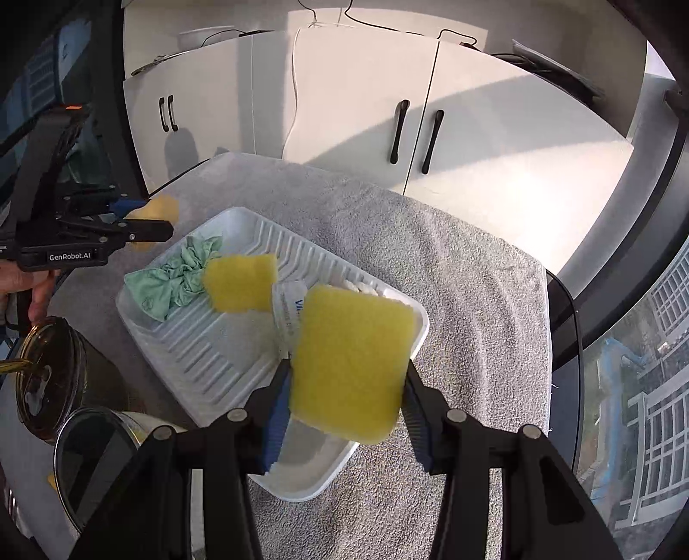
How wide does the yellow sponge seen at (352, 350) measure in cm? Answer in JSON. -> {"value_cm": 4.8}
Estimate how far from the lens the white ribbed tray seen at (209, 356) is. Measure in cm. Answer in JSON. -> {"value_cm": 21.5}
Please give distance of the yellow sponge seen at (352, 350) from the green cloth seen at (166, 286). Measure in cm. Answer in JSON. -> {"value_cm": 20.7}
